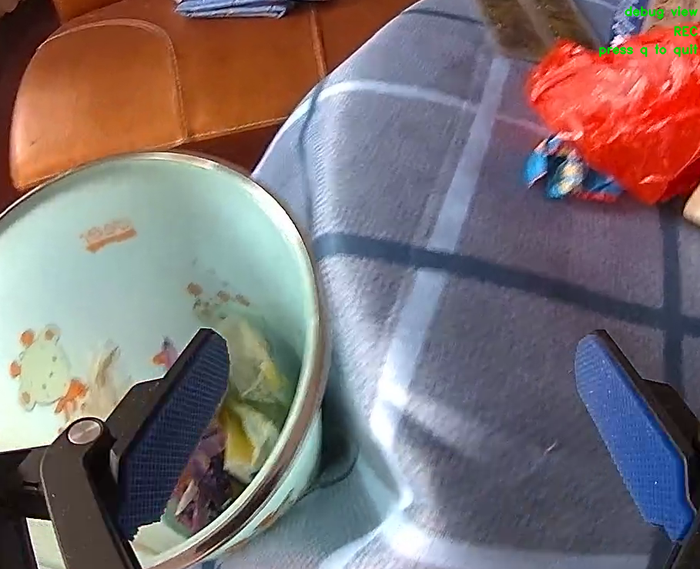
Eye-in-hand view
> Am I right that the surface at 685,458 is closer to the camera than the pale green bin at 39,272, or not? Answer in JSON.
{"result": true}
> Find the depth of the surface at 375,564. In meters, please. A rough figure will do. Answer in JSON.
{"result_m": 0.13}
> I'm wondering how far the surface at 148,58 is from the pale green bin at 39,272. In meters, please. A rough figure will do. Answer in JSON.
{"result_m": 0.63}
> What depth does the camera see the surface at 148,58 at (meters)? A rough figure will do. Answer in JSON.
{"result_m": 0.72}
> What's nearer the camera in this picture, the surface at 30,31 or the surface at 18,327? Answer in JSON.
{"result": "surface at 18,327"}
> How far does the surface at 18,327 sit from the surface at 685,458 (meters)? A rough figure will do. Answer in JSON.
{"result_m": 0.32}
